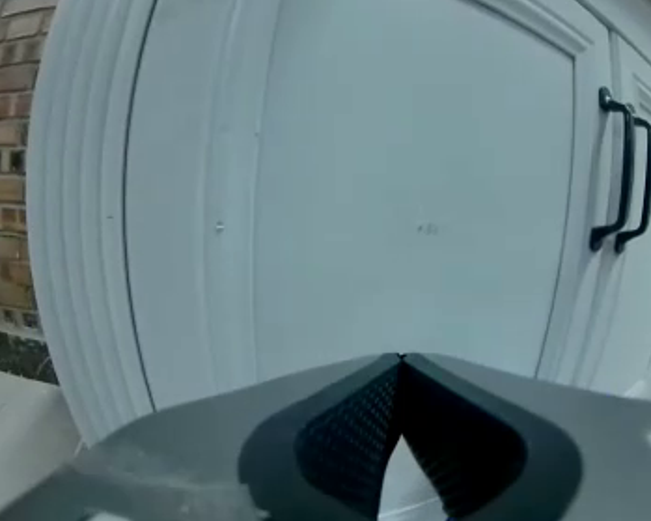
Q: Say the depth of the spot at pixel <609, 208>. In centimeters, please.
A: 14.1cm
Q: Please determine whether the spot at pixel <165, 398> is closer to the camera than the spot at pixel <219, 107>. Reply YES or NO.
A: NO
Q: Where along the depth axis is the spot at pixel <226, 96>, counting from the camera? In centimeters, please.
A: 9.4cm
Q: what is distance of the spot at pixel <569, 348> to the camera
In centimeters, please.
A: 16.9cm
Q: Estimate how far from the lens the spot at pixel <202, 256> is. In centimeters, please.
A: 10.9cm
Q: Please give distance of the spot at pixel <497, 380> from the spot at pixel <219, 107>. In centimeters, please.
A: 13.6cm
